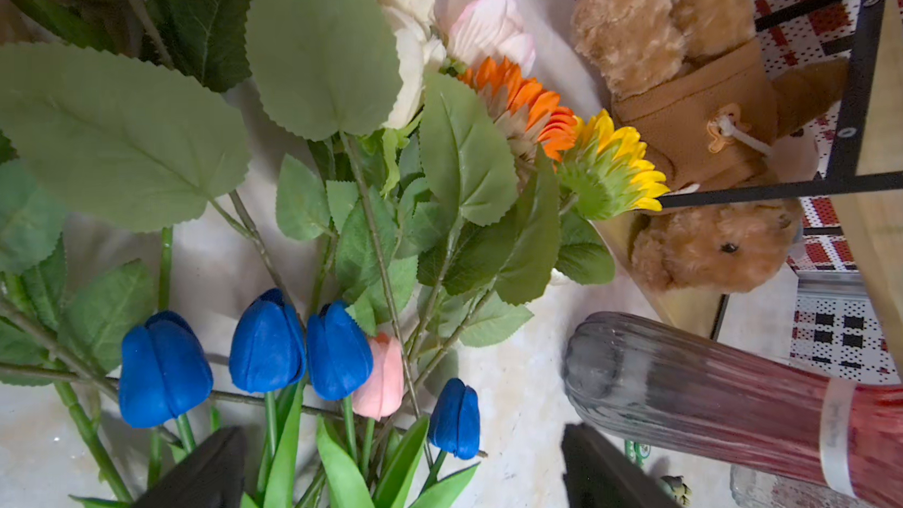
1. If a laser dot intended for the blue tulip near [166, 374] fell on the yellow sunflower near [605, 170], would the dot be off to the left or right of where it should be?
Right.
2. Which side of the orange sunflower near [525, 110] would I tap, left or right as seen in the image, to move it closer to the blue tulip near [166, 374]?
Right.
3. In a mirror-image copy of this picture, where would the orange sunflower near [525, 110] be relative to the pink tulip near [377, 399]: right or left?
Left.
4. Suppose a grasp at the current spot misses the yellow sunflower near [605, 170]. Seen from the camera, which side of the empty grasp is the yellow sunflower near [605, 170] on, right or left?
Right.
